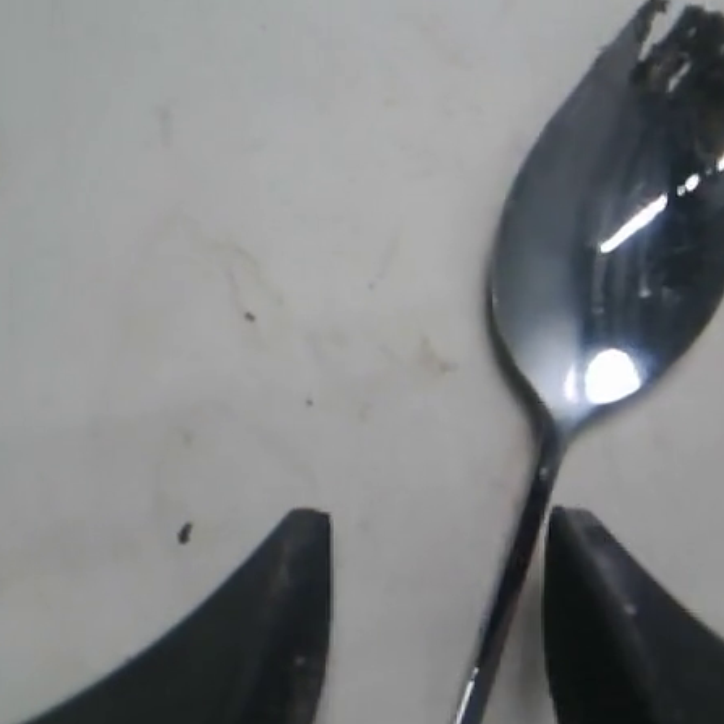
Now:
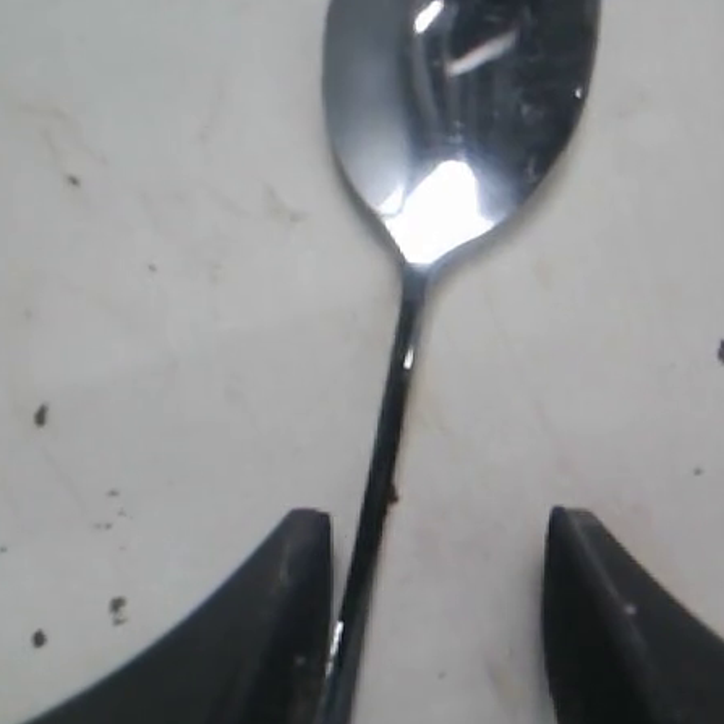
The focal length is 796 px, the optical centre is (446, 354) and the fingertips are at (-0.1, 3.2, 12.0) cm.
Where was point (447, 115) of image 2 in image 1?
[593, 289]
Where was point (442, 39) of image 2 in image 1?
[601, 225]
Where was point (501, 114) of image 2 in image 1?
[644, 295]
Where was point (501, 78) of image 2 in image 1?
[646, 262]
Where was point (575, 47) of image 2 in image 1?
[720, 247]
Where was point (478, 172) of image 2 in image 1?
[619, 346]
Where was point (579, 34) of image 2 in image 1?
out of view
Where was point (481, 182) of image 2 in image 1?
[621, 355]
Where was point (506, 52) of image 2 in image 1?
[656, 243]
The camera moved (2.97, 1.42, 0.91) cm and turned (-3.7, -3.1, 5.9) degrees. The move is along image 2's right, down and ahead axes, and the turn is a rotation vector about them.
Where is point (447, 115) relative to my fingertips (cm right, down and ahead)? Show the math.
Match in image 1: (593, 289)
Lens distortion: small
With the camera's turn undone = (593, 289) rotated by (3.7, 3.1, -5.9) degrees = (629, 219)
Shift in x = 629 - 447 = 182 px
Pixels from centre = 629 - 446 = 183 px
Depth = (focal length * move right - pixels from centre * move ahead) / shift = (796 * 2.97 - 183 * 0.91) / 182 = (2364.12 - 166.53) / 182 = 2197.59 / 182 = 12.1 cm
Right of the camera = (x - centre x) * depth / focal length = (447 - 446) * 12.1 / 796 = 0.0 cm
Down from the camera = (y - centre y) * depth / focal length = (115 - 354) * 12.1 / 796 = -3.6 cm
From the fingertips = (right, down, depth) - fingertips = (0.0, -3.6, 12.1) - (-0.1, 3.2, 12.0) = (0.1, -6.8, 0.1) cm
Between the fingers? no
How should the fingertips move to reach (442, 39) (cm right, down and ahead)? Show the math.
Match in image 1: (601, 225)
Lens distortion: small
With the camera's turn undone = (601, 225) rotated by (3.7, 3.1, -5.9) degrees = (631, 152)
Shift in x = 631 - 442 = 189 px
Pixels from centre = 631 - 446 = 185 px
Depth = (focal length * move right - pixels from centre * move ahead) / shift = (796 * 2.97 - 185 * 0.91) / 189 = (2364.12 - 168.35) / 189 = 2195.77 / 189 = 11.6 cm
Right of the camera = (x - centre x) * depth / focal length = (442 - 446) * 11.6 / 796 = -0.1 cm
Down from the camera = (y - centre y) * depth / focal length = (39 - 354) * 11.6 / 796 = -4.6 cm
From the fingertips = (right, down, depth) - fingertips = (-0.1, -4.6, 11.6) - (-0.1, 3.2, 12.0) = (0.0, -7.8, -0.4) cm
Between the fingers? no
